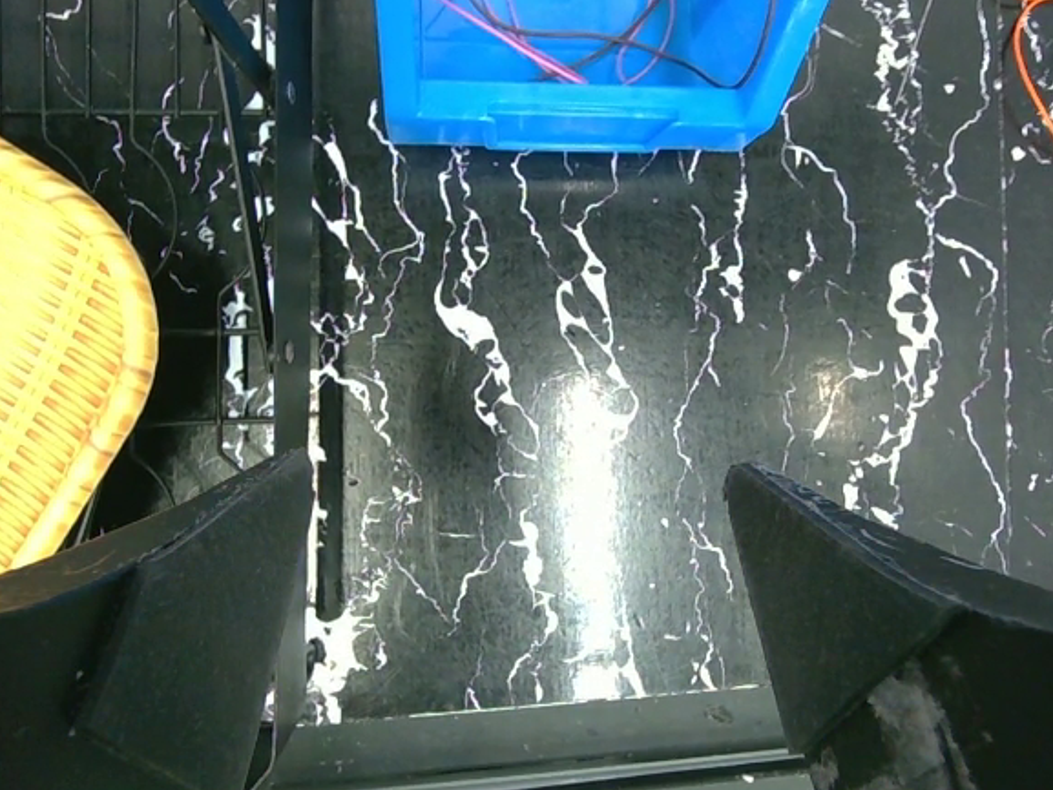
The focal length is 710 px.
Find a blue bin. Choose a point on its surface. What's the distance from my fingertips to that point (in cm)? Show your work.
Where the fingertips would meet: at (524, 475), depth ≈ 14.9 cm
Blue bin: at (455, 84), depth ≈ 26.3 cm
Forward = object depth - fingertip depth = 26.3 - 14.9 = 11.4 cm
Right of the fingertips ≈ -2.7 cm
Down from the fingertips ≈ -13.0 cm
Distance = √(forward² + right² + down²) = √(11.4² + (-2.7)² + (-13.0)²) = 17.5 cm
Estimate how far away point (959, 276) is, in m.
0.351
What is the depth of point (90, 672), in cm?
7.4
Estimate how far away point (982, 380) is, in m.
0.352
